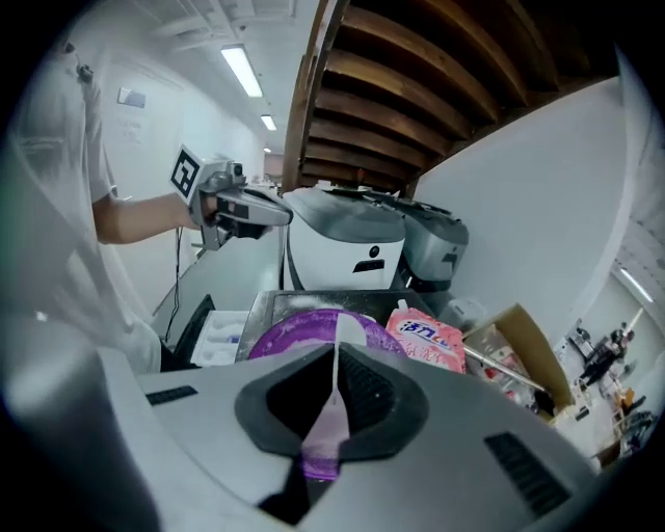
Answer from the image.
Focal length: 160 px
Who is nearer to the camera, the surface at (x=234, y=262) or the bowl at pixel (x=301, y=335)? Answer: The bowl at pixel (x=301, y=335)
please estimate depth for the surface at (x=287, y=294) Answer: 42.0 cm
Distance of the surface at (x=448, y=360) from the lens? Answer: 25.8 cm
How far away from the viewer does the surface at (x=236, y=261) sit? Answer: 180.2 cm
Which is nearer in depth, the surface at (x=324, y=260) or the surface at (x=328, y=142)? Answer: The surface at (x=324, y=260)
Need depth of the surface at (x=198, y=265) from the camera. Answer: 155.0 cm
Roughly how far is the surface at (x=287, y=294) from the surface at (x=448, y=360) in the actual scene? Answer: 42.2 cm
